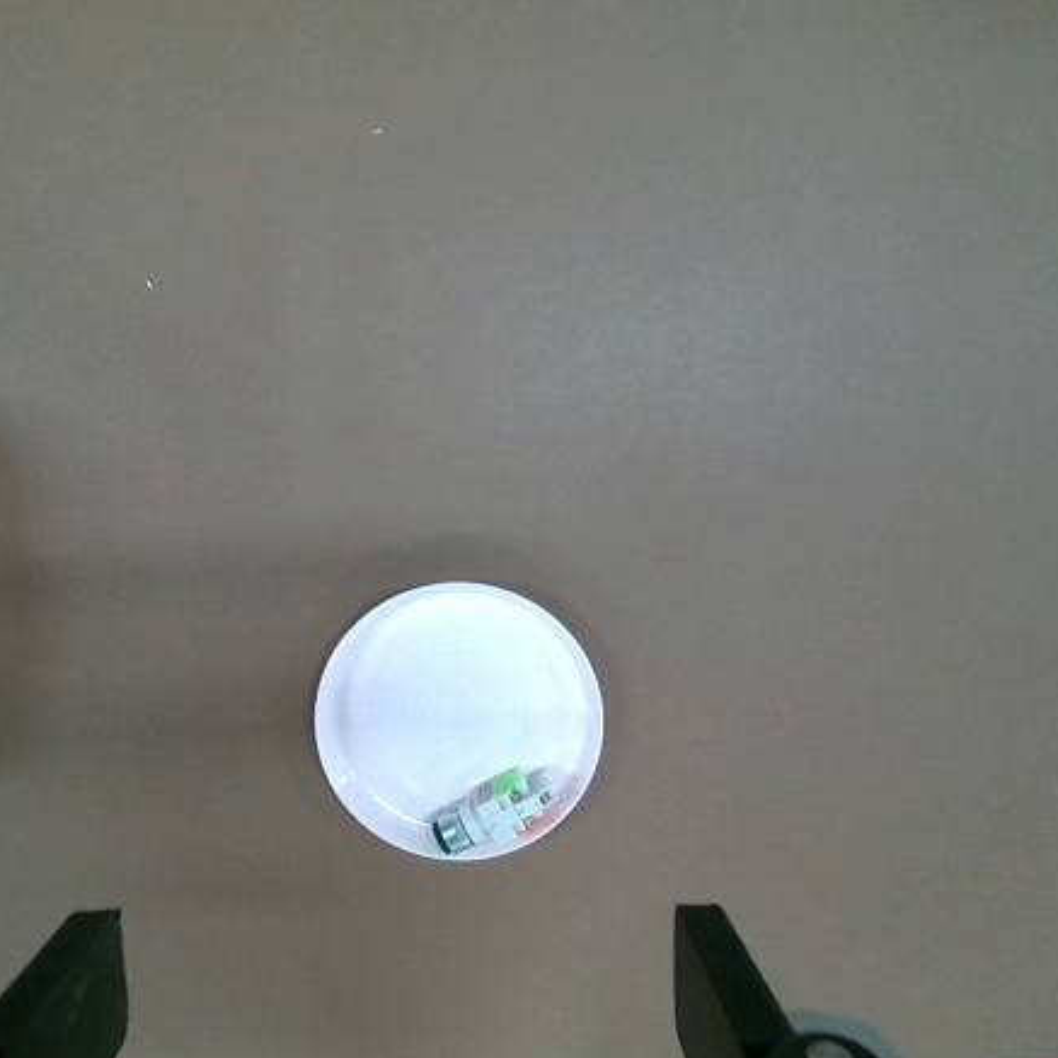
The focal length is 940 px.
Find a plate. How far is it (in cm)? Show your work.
Position in the image: (458, 683)
Edge pixels: (315, 721), (601, 721)
Span in pixels = 601 - 315 = 286 px
Real span ~ 18.4 cm
Distance from the camera = focal length * real span / span in pixels = 940 * 18.4 / 286 = 60.5 cm
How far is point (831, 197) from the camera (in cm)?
55.9
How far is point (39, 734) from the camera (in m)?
0.623
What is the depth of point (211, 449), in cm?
59.1
